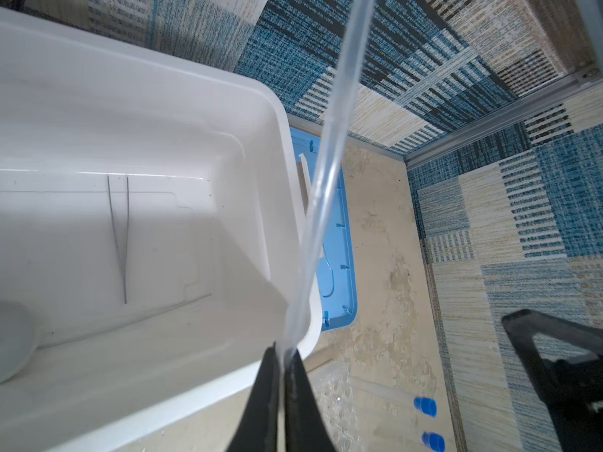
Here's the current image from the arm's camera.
Estimate the true distance between point (417, 347) and point (251, 361). [centimeters]
Answer:
approx 52.0 centimeters
I'd like the distance from the camera to point (437, 310). [centimeters]
Answer:
It's about 70.0 centimeters away.
How far away does point (417, 347) sit from the point where this was shot? [centimeters]
Answer:
It's about 58.5 centimeters away.
What is the distance between the camera and point (251, 361)? [centimeters]
Answer:
Roughly 18.2 centimeters.
How far is point (94, 348) from me, looking through this camera? [centimeters]
Answer:
About 24.8 centimeters from the camera.
how far away is point (104, 221) from the camera in this shot
[centimeters]
Answer:
Roughly 27.5 centimeters.
Of point (378, 208) and point (286, 136), which lies nearer to the camera?
Answer:
Going with point (286, 136).
